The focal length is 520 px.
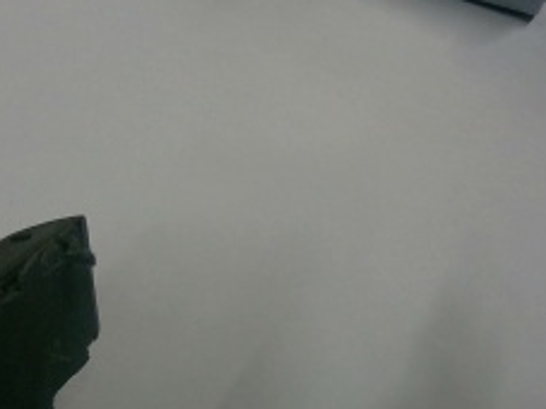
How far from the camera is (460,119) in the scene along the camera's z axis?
197mm

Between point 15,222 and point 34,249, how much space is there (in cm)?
9.3

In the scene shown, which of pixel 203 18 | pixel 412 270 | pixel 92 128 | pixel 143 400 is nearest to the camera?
pixel 143 400

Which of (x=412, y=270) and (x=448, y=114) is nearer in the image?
(x=412, y=270)

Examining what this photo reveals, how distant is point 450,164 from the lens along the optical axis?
183 millimetres

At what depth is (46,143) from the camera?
183mm

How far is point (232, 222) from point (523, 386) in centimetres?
9.6

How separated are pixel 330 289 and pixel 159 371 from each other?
5.2cm

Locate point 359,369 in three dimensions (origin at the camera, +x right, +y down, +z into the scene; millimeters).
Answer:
(23, 44, 138)

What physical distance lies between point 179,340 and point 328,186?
2.76 inches

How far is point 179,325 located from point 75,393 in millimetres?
30

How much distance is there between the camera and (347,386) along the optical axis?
13.5 cm

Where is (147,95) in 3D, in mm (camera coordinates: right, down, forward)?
(-46, -41, 199)

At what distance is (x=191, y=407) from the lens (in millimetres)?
131

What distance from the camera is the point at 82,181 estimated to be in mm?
173

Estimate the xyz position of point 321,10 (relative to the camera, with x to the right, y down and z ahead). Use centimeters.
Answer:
(2.2, -8.7, 23.6)

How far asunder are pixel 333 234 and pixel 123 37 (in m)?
0.124

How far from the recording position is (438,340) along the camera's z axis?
14.3 centimetres

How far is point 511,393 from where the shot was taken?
0.135 m

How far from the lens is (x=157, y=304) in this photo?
5.83 inches

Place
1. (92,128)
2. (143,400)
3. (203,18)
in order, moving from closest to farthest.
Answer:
(143,400), (92,128), (203,18)

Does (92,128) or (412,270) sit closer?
(412,270)

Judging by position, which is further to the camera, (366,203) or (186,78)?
(186,78)
